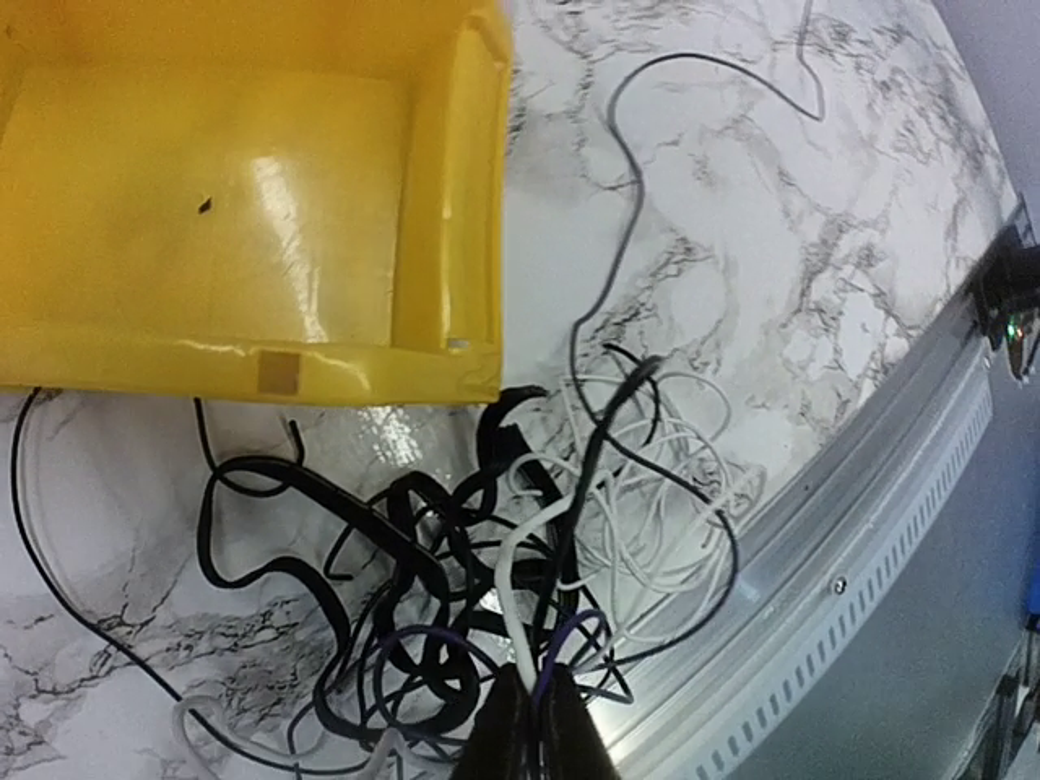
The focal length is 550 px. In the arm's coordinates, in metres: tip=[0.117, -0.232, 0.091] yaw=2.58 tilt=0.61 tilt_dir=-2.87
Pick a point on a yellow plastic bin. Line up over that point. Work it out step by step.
Yellow plastic bin: at (251, 187)
Where the gripper would land: (435, 582)
Error right in the image ≈ -0.055 m
Error up in the image ≈ 0.120 m
Image right, in the arm's axes = (cos(yaw), sin(yaw)) = (cos(2.58), sin(2.58)) = (-0.846, 0.533)
Image up, in the arm's axes = (-sin(yaw), cos(yaw)) = (-0.533, -0.846)
Move = error right · image right + error up · image up = -0.055 · (-0.846, 0.533) + 0.120 · (-0.533, -0.846) = (-0.017, -0.131) m
Goal = tip + move = (0.117, -0.232) + (-0.017, -0.131) = (0.100, -0.363) m
Length of the move = √((-0.017)² + (-0.131)²) = 0.132 m
Lined up to begin with (within 0.02 m)? 0.132 ≥ 0.02, so no
